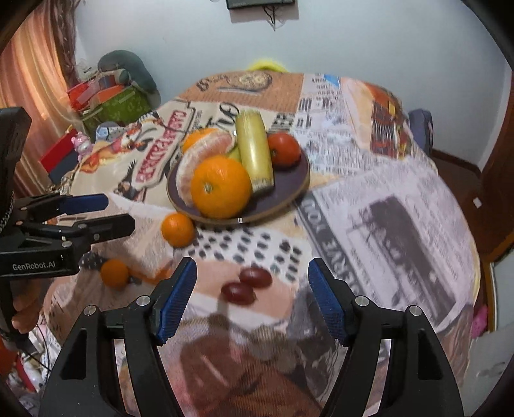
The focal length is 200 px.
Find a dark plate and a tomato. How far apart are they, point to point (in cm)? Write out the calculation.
Dark plate: pixel (291, 183), depth ≈ 23.3 cm
Tomato: pixel (284, 148), depth ≈ 23.5 cm
Difference in the image plane ≈ 4.5 cm
Depth difference = 23.5 − 23.3 = 0.2 cm
Straight-line distance = √(difference in the image plane² + depth difference²) = √(4.5² + 0.2²) = 4.5 cm
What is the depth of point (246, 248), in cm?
19.8
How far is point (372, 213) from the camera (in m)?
0.21
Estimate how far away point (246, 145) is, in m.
0.22
